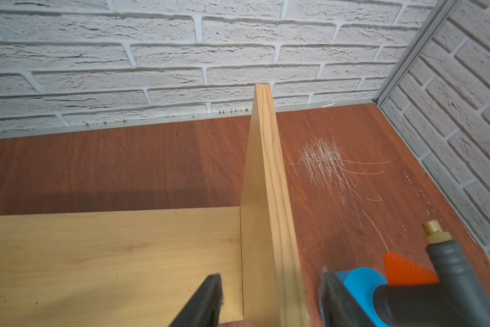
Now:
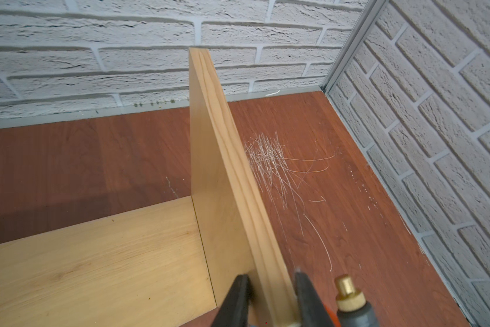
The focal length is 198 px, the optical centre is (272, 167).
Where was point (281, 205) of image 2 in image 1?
[340, 200]
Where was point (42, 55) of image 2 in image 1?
[172, 73]
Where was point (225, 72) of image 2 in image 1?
[291, 86]
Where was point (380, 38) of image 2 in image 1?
[437, 52]
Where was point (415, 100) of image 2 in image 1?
[478, 108]
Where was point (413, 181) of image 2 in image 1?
[478, 189]
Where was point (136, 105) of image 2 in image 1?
[220, 112]
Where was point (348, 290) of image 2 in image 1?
[434, 229]
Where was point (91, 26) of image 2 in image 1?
[206, 52]
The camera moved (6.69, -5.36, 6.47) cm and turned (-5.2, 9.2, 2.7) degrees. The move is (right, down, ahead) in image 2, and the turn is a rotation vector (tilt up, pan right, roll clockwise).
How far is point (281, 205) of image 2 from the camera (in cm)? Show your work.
Match in image 1: (340, 200)
Lens distortion: small
With the camera's turn undone = (340, 200) rotated by (5.2, -9.2, -2.7) degrees = (307, 178)
Parallax in y = 178 - 205 = -27 px
Pixels from centre = 178 - 167 = 11 px
Depth = (focal length × move down - pixels from centre × move ahead) / parallax = (198 × (-5.36) - 11 × 6.47) / (-27) = (-1061.28 - 71.17) / (-27) = -1132.45 / (-27) = 41.9 cm
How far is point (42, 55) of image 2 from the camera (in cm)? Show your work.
Match in image 1: (172, 73)
Lens distortion: small, but non-square pixels can throw off triangulation
Depth by eye ≈ 31.7 cm
